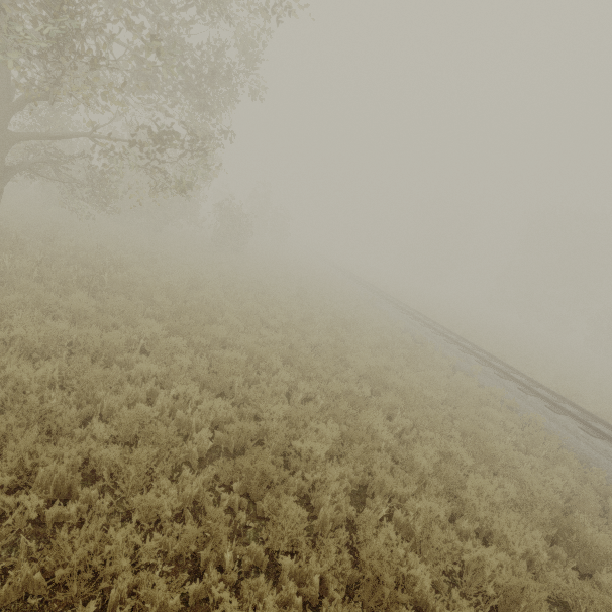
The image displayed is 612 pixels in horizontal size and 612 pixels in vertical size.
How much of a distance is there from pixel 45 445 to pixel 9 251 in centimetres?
687

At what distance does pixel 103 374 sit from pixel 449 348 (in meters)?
15.0

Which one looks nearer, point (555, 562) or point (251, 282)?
point (555, 562)

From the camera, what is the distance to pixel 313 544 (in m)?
4.25

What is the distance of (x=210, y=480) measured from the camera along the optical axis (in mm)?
4669

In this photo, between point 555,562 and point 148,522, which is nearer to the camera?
point 148,522

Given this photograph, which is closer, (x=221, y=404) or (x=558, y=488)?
(x=221, y=404)

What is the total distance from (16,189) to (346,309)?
811 inches

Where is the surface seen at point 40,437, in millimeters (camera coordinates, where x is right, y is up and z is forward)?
(-3430, -1707, 4141)

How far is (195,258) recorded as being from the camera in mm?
17790

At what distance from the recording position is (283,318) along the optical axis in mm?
11663

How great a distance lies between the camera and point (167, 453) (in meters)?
4.36

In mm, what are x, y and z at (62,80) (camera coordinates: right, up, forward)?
(-4911, 4538, 6561)

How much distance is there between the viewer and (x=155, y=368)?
6256 millimetres

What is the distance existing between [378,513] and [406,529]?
0.45 m

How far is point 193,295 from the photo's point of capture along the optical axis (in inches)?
450

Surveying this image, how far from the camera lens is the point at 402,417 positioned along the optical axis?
7.56 m

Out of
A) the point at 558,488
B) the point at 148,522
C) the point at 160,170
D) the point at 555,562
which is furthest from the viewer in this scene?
the point at 160,170

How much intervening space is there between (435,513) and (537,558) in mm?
1725

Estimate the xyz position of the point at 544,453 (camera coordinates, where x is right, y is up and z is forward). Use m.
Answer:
(6.24, -3.87, 8.41)

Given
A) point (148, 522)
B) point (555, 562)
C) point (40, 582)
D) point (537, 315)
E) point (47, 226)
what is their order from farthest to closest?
point (537, 315) > point (47, 226) > point (555, 562) > point (148, 522) > point (40, 582)
